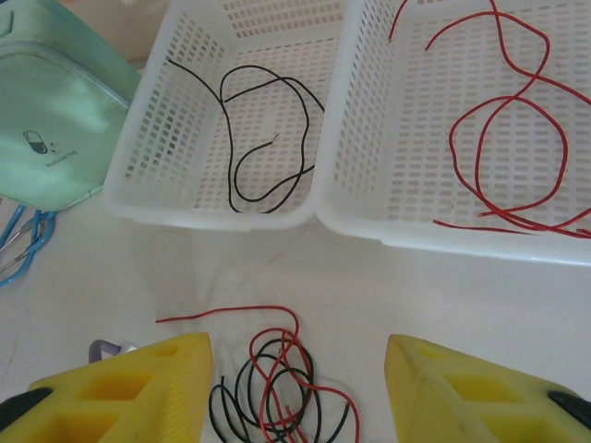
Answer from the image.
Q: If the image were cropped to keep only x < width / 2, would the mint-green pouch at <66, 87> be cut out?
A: no
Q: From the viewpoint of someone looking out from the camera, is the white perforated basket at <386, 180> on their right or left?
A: right
